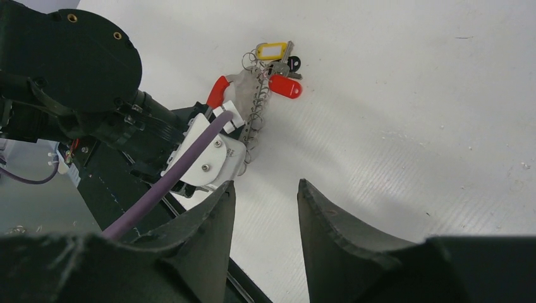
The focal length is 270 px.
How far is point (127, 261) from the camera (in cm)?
4.2
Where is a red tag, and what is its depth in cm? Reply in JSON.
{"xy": [284, 85], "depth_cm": 34.7}
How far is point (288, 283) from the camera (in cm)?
31.1
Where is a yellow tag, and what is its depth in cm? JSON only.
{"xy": [270, 50], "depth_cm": 37.1}
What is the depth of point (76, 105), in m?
0.16
